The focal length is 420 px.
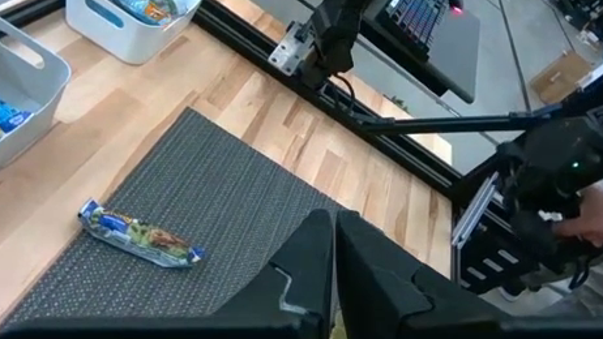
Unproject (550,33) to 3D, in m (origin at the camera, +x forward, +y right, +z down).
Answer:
(4.964, 2.949, -1.619)

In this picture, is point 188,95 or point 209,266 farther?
point 188,95

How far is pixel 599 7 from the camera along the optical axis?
4.920m

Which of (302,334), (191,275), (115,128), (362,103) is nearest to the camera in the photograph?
(302,334)

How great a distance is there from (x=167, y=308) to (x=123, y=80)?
1.042 feet

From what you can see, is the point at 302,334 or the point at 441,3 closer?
the point at 302,334

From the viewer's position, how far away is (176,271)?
1.514 ft

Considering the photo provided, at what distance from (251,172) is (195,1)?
307mm

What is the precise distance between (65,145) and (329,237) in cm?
47.9

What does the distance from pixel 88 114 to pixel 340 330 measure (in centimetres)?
39.9

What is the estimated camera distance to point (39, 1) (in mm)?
556

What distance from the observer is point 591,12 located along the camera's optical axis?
4.972 meters

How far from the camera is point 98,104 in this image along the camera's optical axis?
530 mm

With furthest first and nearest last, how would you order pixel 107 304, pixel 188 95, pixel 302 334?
1. pixel 188 95
2. pixel 107 304
3. pixel 302 334

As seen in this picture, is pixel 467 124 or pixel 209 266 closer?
pixel 209 266

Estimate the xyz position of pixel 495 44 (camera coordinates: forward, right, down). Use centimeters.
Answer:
(415.4, 191.9, -123.6)

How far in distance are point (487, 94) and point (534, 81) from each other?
89.8cm

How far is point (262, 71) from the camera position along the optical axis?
29.39 inches

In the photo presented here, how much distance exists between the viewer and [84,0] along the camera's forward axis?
53.7 centimetres

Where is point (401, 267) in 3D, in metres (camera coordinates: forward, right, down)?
(0.074, 0.017, 0.017)

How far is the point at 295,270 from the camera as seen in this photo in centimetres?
7.2

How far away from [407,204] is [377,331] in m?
0.698

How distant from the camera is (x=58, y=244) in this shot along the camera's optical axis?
41.4 centimetres
